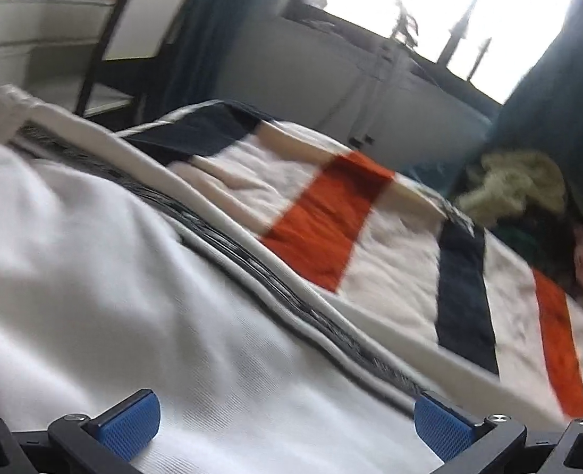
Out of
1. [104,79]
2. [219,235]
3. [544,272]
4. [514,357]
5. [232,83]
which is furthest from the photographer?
[232,83]

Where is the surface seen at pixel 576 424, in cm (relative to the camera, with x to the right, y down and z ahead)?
(7.6, 4.5, 7.6)

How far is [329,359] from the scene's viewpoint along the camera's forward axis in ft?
0.841

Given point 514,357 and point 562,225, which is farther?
point 562,225

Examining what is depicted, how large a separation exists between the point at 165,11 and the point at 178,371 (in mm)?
1383

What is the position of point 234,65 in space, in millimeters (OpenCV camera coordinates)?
(-267, -841, 1784)

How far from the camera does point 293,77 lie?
1735mm

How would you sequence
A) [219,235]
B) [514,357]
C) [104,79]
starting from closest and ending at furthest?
1. [219,235]
2. [514,357]
3. [104,79]

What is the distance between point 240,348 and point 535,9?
202.1 centimetres

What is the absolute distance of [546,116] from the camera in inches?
54.69

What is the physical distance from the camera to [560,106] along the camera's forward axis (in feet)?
4.446

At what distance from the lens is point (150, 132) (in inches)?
17.18

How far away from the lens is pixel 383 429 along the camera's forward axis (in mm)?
221

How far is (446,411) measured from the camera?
11.2cm

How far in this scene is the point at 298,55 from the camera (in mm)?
1702

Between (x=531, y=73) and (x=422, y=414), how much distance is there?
1.725m

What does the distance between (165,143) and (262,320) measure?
0.870ft

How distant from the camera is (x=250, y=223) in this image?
1.244 ft

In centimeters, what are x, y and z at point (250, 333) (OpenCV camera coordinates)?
(-2.5, 5.7, 22.9)

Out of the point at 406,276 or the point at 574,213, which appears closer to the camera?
the point at 406,276

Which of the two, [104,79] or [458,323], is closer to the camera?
[458,323]

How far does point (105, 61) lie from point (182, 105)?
717 mm

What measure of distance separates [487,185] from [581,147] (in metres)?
0.607
